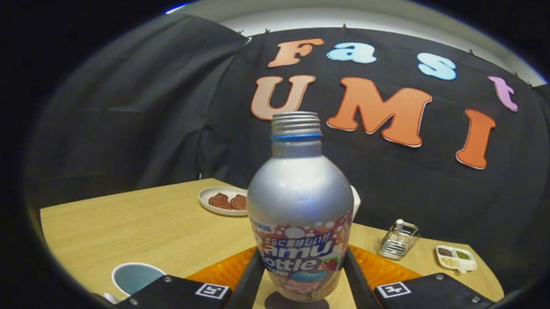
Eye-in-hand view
### what is distance between the silver bottle near (300, 210) and the orange coaster near (223, 274)
[meters]
Approx. 0.068 m.

### Is the silver bottle near (300, 210) small enough across to fit a 0.03 m opening? Reply YES or NO.
NO.

